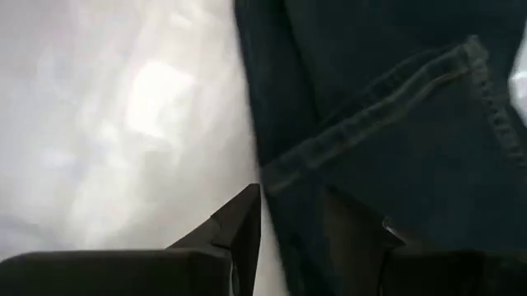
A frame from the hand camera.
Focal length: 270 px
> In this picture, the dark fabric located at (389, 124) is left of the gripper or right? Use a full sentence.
Relative to the gripper, the dark fabric located at (389, 124) is on the right.
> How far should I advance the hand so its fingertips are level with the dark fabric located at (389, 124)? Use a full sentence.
The dark fabric located at (389, 124) lies ahead of the gripper tips, along the gripper axis, by 91 mm.
